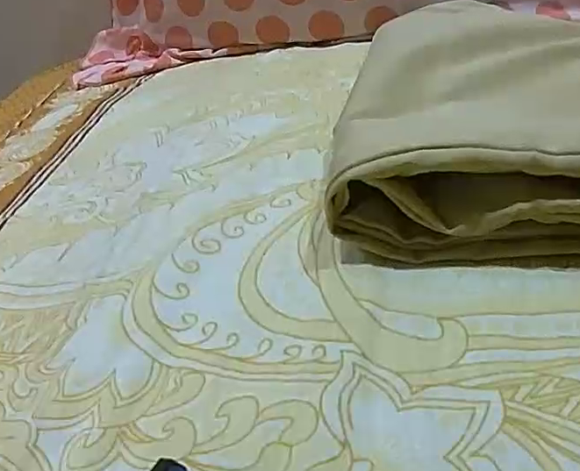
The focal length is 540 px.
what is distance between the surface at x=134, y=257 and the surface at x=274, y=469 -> I get 4 inches.
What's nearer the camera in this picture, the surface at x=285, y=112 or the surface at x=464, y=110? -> Closer: the surface at x=464, y=110
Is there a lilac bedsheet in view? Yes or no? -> no
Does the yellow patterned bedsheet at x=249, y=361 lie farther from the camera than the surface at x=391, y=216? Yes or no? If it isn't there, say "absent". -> no
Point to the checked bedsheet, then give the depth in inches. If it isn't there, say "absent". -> absent
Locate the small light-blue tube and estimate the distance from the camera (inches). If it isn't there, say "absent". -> absent
